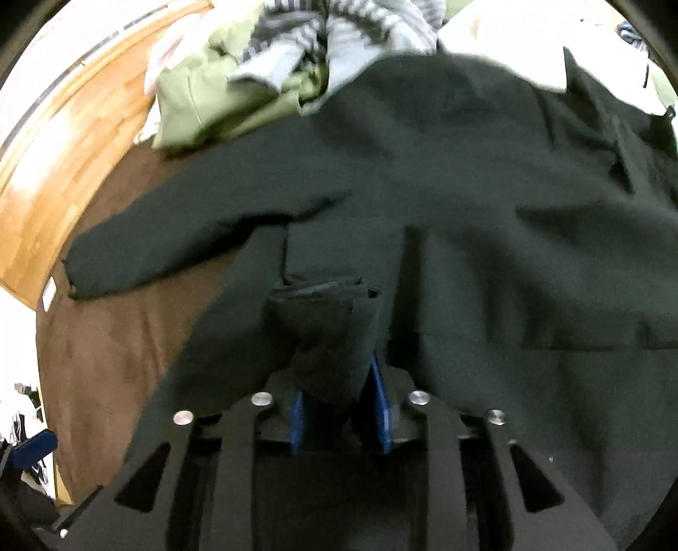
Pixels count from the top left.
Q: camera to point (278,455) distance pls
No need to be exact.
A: roughly 6 cm
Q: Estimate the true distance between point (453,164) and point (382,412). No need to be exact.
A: roughly 16 cm
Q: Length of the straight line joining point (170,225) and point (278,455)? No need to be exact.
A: roughly 24 cm
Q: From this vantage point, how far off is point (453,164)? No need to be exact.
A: roughly 15 cm
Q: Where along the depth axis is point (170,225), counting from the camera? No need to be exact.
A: roughly 22 cm
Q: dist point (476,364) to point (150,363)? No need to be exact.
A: roughly 24 cm
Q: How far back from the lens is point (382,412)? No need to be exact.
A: roughly 8 cm
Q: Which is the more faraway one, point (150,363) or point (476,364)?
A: point (150,363)
